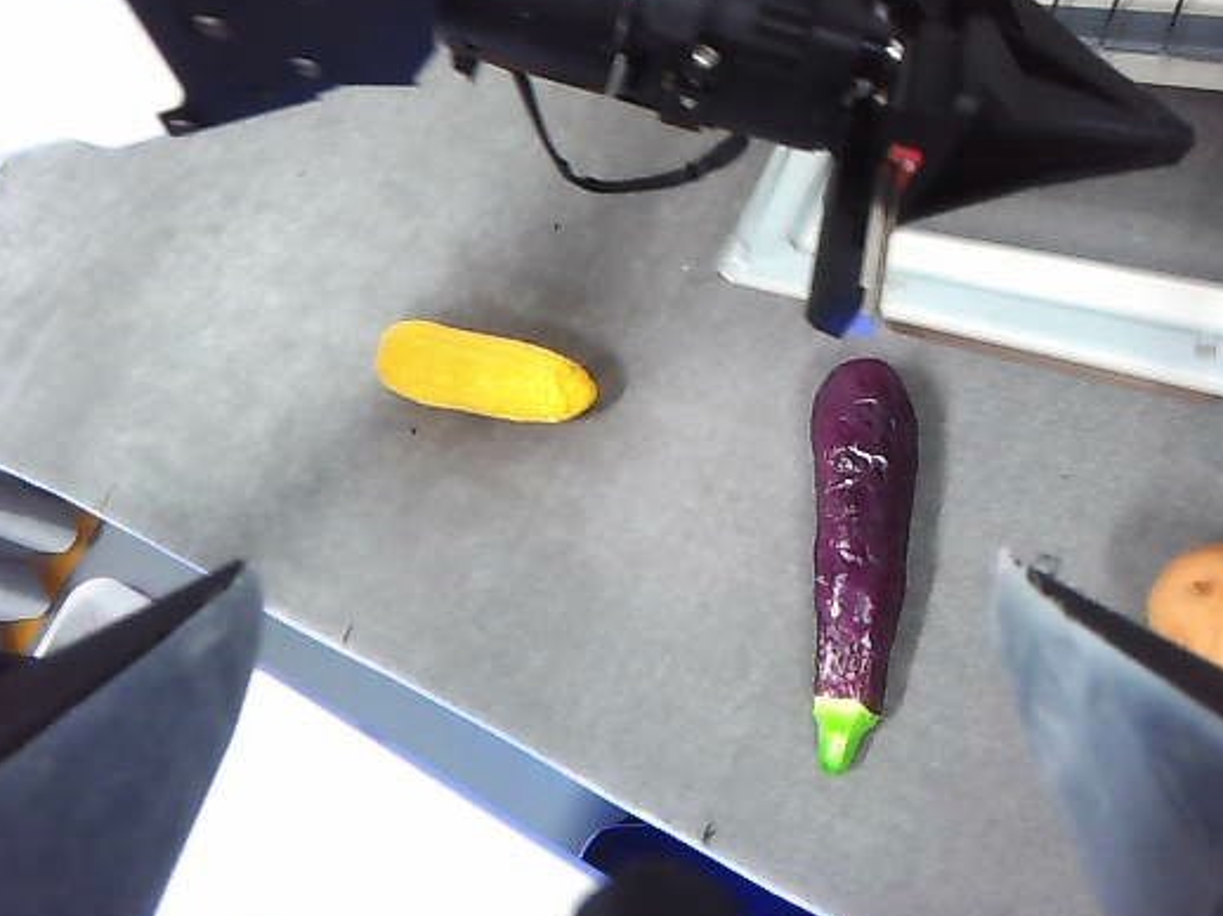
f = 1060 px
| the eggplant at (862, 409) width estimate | 4 cm |
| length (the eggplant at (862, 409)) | 15 cm |
